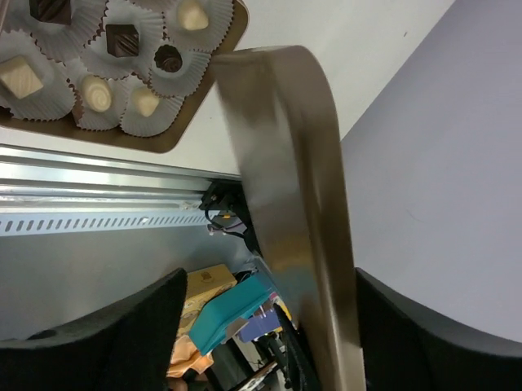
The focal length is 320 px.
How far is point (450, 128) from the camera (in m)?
0.700
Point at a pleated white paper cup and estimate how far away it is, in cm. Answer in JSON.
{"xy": [50, 103], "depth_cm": 29.1}
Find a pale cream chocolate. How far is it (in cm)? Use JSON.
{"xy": [19, 77], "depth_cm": 26.6}
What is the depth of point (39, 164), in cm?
36.3
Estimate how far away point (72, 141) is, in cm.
36.9
